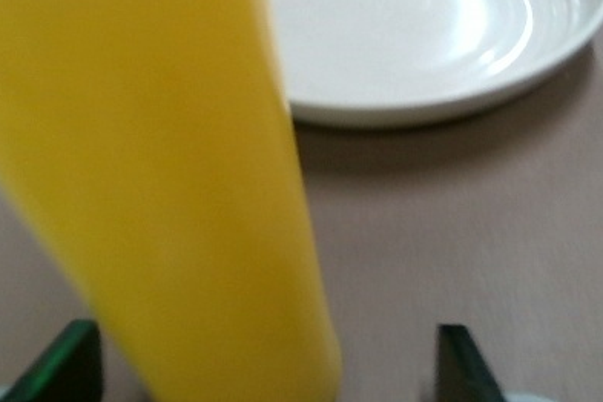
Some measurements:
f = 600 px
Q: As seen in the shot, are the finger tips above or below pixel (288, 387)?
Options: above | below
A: above
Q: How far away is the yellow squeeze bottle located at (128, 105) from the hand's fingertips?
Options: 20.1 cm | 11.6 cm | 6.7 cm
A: 11.6 cm
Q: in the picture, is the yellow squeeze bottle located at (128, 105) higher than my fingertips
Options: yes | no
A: yes
